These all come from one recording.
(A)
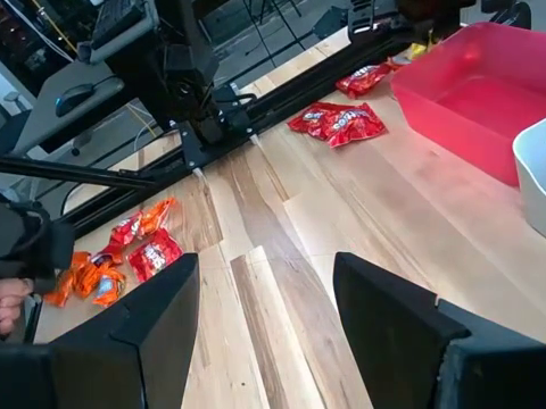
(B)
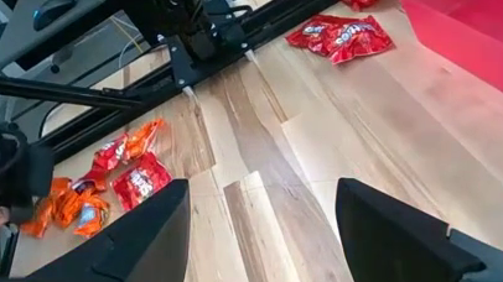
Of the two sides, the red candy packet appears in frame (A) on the left.
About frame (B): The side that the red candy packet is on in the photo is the left.
